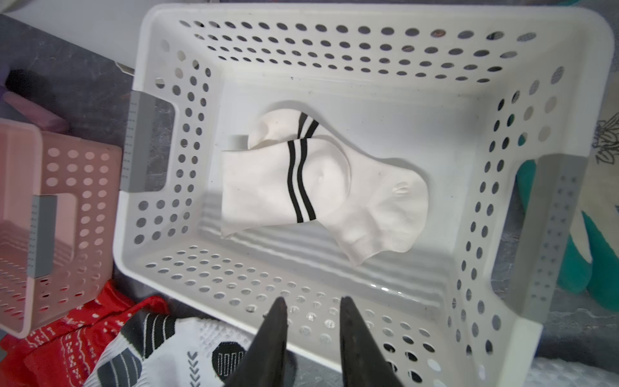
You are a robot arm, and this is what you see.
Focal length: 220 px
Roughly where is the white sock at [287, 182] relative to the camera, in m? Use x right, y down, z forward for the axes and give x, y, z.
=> (-0.023, -0.006, 0.214)
